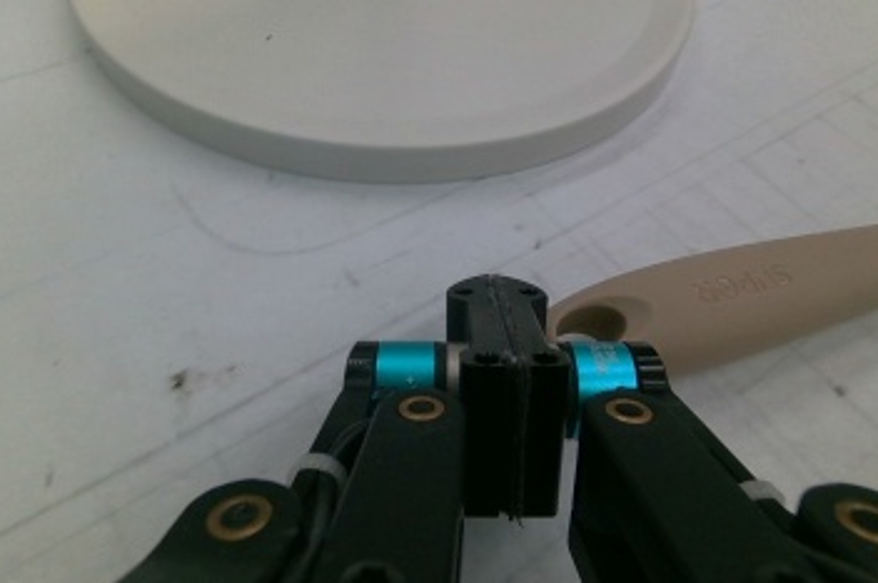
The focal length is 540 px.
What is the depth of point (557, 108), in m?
0.148
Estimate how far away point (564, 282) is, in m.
0.131
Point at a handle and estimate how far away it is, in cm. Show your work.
Position in the image: (784, 292)
Opposite edges: (750, 246), (777, 344)
Size in pixels = √((777 − 750)² + (344 − 246)²) = 102 px
Real size ≈ 2.3 cm
Distance from the camera = focal length × real size ÷ size in pixels = 540 × 2.3 ÷ 102 = 12.2 cm
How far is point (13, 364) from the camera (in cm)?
11.1
